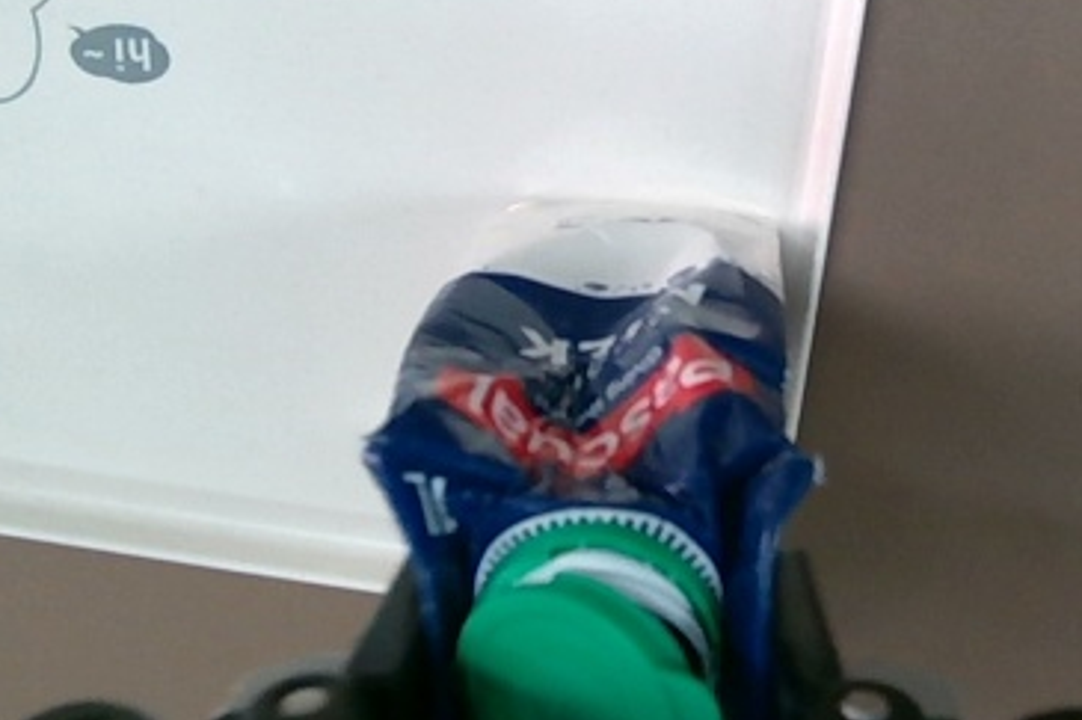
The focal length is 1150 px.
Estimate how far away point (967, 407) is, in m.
0.326
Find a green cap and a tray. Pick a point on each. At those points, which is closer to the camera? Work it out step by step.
Green cap: pixel (588, 638), depth ≈ 12.5 cm
Tray: pixel (155, 66), depth ≈ 32.2 cm
Depths: 12.5 < 32.2
Closer to the camera: green cap
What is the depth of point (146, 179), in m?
0.326
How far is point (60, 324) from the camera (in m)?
0.332
